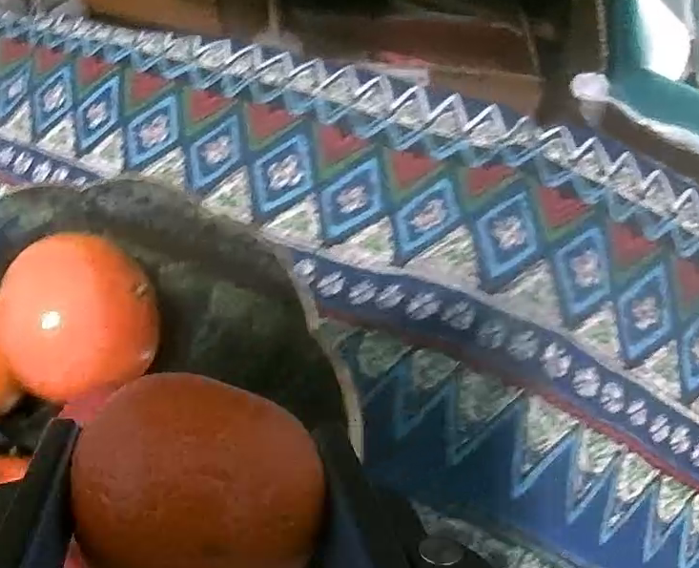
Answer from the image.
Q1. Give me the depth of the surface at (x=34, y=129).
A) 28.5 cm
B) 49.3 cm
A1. A

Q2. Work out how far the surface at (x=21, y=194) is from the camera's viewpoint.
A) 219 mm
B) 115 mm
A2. A

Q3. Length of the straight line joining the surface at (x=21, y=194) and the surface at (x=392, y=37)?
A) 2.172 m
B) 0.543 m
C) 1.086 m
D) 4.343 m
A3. B

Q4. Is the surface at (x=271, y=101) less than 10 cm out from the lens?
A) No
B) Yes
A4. A

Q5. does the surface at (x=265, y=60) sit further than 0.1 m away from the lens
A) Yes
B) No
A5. A

